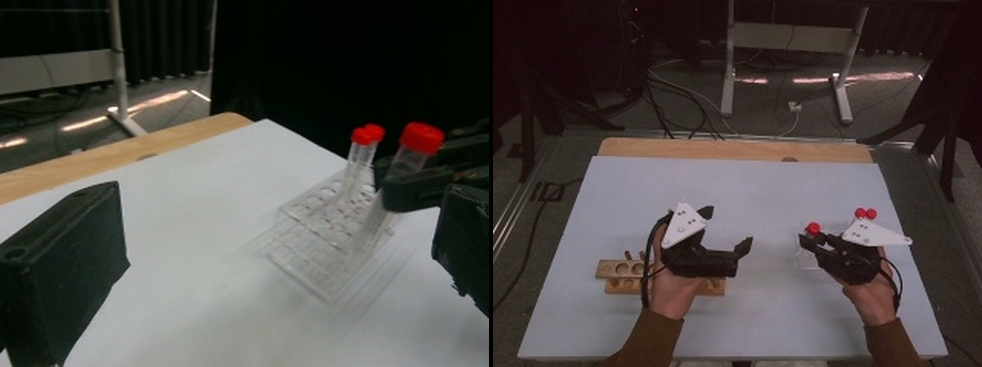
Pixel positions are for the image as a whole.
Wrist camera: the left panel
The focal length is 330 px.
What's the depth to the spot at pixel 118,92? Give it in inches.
68.9
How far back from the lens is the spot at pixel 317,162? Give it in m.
0.544
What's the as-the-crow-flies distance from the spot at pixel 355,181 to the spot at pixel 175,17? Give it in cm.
228.4
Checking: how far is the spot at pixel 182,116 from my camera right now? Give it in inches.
79.3
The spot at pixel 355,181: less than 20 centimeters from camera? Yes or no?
No.
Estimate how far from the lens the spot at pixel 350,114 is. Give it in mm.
1163
